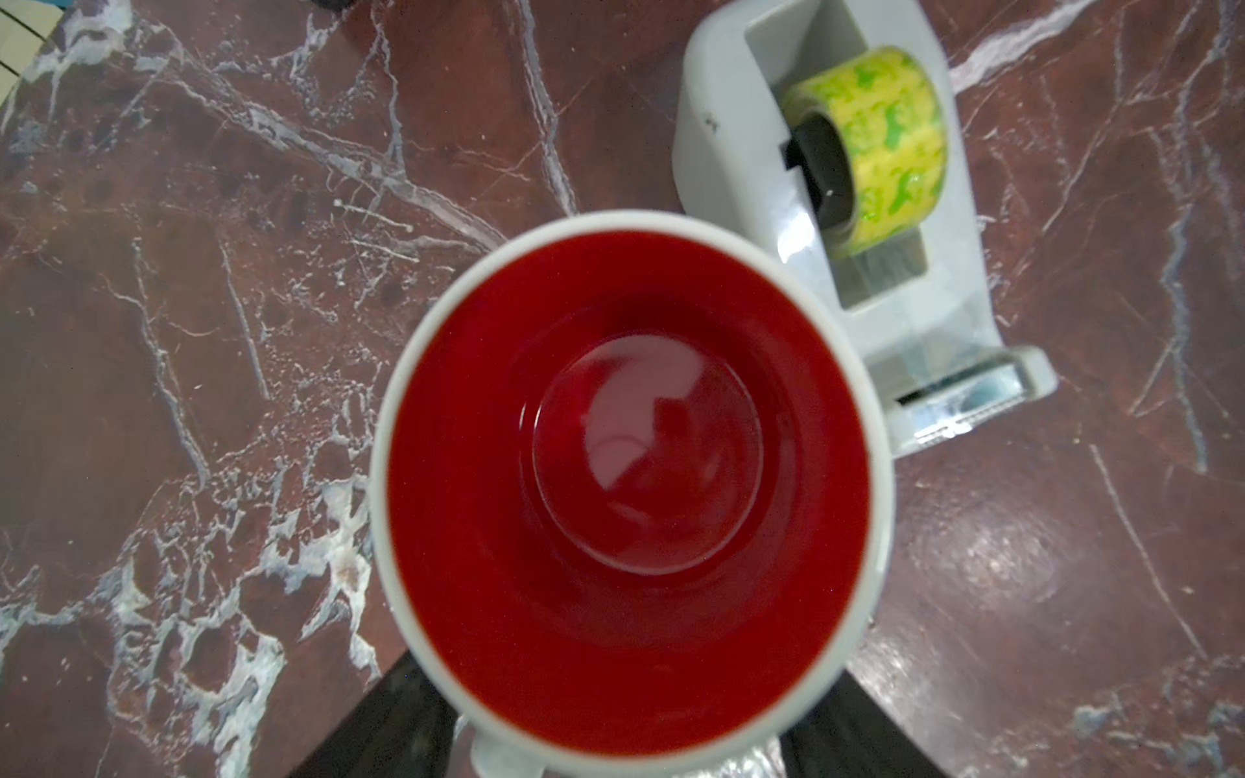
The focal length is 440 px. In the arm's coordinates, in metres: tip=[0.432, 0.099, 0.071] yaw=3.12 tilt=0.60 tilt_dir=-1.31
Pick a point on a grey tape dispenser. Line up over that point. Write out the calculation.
Grey tape dispenser: pixel (727, 134)
Spot straight below the gripper: (644, 562)
Gap right in the picture ≈ 0.027 m
Gap up in the picture ≈ 0.106 m
Picture right, in the arm's axes = (cos(yaw), sin(yaw)) = (cos(3.12), sin(3.12)) = (-1.000, 0.022)
Picture up, in the arm's axes = (-sin(yaw), cos(yaw)) = (-0.022, -1.000)
Move = gap right × picture right + gap up × picture up = 0.027 × (-1.000, 0.022) + 0.106 × (-0.022, -1.000) = (-0.029, -0.105) m
Target = tip + move = (0.432, 0.099) + (-0.029, -0.105) = (0.403, -0.006) m
Length of the move = √((-0.029)² + (-0.105)²) = 0.109 m
Lined up before moving (within 0.02 m)? 0.109 ≥ 0.02, so no
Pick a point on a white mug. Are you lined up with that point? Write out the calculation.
White mug: pixel (627, 471)
Spot straight below the gripper: (644, 562)
Gap right in the picture ≈ -0.004 m
Gap up in the picture ≈ 0.029 m
Picture right, in the arm's axes = (cos(yaw), sin(yaw)) = (cos(3.12), sin(3.12)) = (-1.000, 0.022)
Picture up, in the arm's axes = (-sin(yaw), cos(yaw)) = (-0.022, -1.000)
Move = gap right × picture right + gap up × picture up = -0.004 × (-1.000, 0.022) + 0.029 × (-0.022, -1.000) = (0.003, -0.029) m
Target = tip + move = (0.432, 0.099) + (0.003, -0.029) = (0.435, 0.070) m
Length of the move = √(0.003² + (-0.029)²) = 0.029 m
Lined up (within 0.02 m)? 0.029 ≥ 0.02, so no
